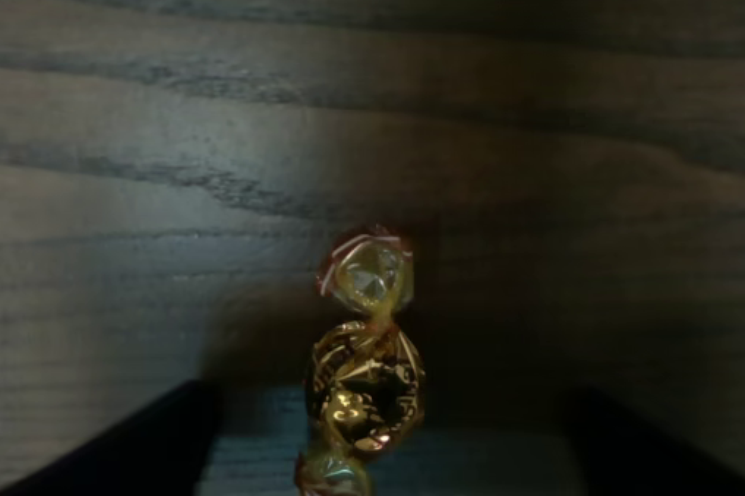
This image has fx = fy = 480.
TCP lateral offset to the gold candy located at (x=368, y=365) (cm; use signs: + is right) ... -0.5
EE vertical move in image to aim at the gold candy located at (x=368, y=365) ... up
